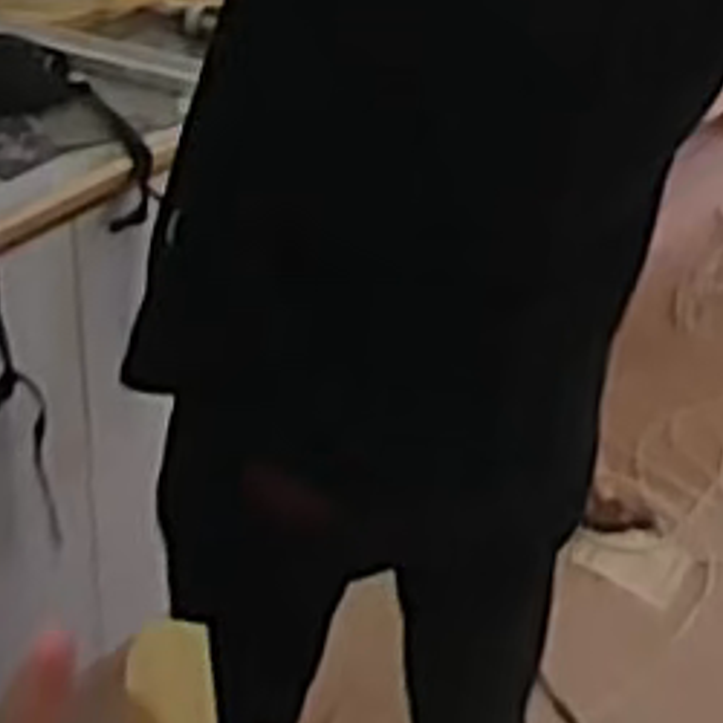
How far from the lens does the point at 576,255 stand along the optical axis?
115.9 centimetres

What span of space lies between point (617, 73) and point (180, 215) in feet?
1.21

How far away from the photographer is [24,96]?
1.71 meters

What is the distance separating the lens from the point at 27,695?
0.37 m

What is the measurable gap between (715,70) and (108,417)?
961 mm

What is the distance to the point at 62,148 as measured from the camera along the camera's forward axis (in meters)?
1.70

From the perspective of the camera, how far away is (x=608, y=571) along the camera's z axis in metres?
2.45

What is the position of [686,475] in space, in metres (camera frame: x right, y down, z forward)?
(0.498, 0.174, 2.604)

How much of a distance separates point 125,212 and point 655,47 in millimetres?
831

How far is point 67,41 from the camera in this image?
1.75 m

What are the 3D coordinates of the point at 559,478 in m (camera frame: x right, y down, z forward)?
(0.166, 0.097, 1.425)

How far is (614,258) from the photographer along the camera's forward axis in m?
1.24

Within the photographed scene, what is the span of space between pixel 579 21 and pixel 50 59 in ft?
2.87

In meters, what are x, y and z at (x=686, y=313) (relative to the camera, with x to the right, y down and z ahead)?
(0.549, -0.081, 2.851)

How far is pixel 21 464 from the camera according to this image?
176.7cm

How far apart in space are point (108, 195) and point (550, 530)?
1.899ft

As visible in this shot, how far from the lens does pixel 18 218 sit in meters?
1.64

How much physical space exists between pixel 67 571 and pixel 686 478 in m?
1.09
